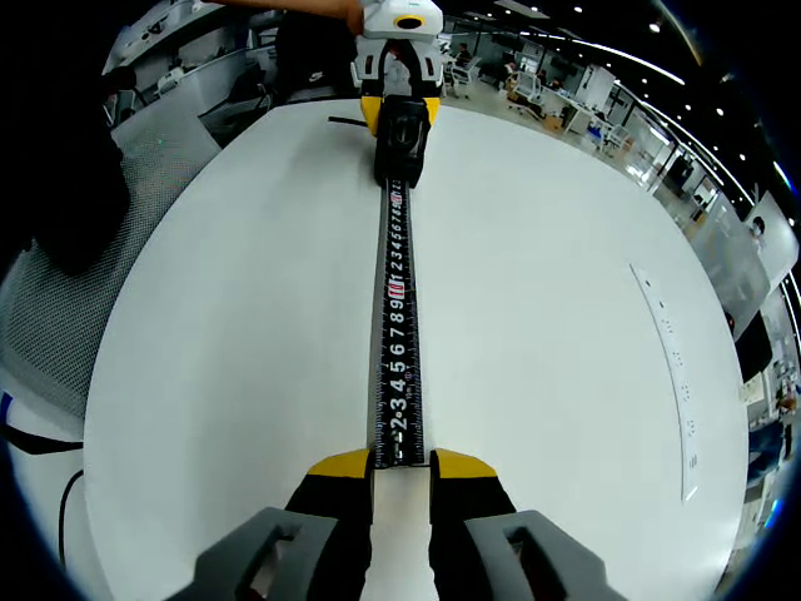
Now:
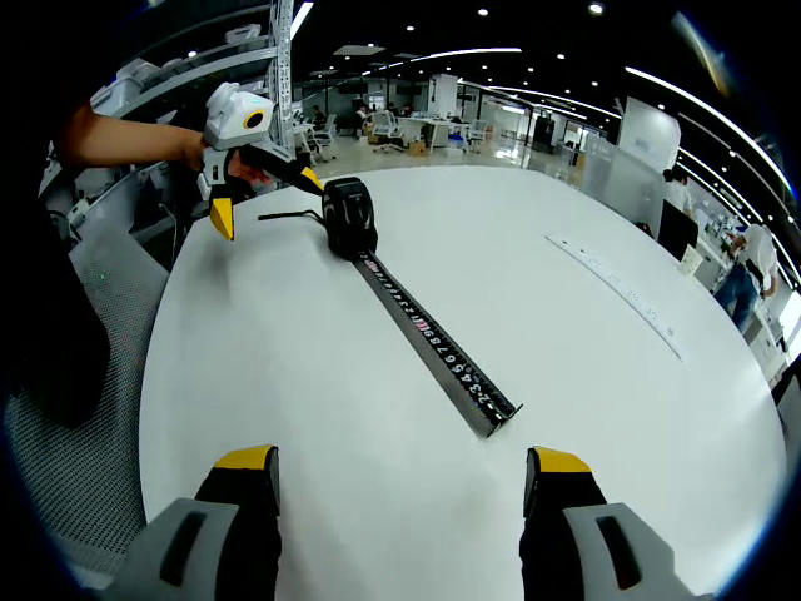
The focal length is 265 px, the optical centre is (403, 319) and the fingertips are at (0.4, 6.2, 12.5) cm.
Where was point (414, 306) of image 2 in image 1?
[407, 264]
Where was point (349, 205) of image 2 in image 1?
[394, 125]
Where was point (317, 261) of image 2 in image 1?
[353, 176]
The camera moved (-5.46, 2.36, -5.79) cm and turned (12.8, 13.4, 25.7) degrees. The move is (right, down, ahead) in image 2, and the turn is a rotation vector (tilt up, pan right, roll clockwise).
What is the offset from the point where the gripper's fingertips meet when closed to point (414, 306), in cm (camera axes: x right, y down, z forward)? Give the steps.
In image 1: (407, 264)
Lens distortion: small
Without the rotation = (407, 264) rotated by (-12.8, -13.4, -25.7) degrees = (335, 339)
Shift in x = 335 - 414 = -79 px
Pixels from centre = 335 - 403 = -68 px
Depth = (focal length × move right - pixels from centre × move ahead) / shift = (265 × (-5.46) - (-68) × (-5.79)) / (-79) = (-1446.9 - 393.72) / (-79) = -1840.62 / (-79) = 23.3 cm
Right of the camera = (x - centre x) × depth / focal length = (414 - 403) × 23.3 / 265 = 1.0 cm
Down from the camera = (y - centre y) × depth / focal length = (306 - 319) × 23.3 / 265 = -1.1 cm
From the fingertips = (right, down, depth) - fingertips = (1.0, -1.1, 23.3) - (0.4, 6.2, 12.5) = (0.6, -7.3, 10.8) cm
If I closed now, would that point be between the fingertips? no
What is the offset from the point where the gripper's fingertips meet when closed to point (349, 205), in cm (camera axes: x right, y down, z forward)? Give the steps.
In image 1: (394, 125)
Lens distortion: too large to triangulate
Estimated depth ≈ 26.2 cm
Right of the camera ≈ -5.8 cm
Down from the camera ≈ -12.2 cm
From the fingertips = (right, down, depth) - fingertips = (-5.8, -12.2, 26.2) - (0.4, 6.2, 12.5) = (-6.2, -18.4, 13.7) cm
If I closed now, would that point be between the fingertips? no
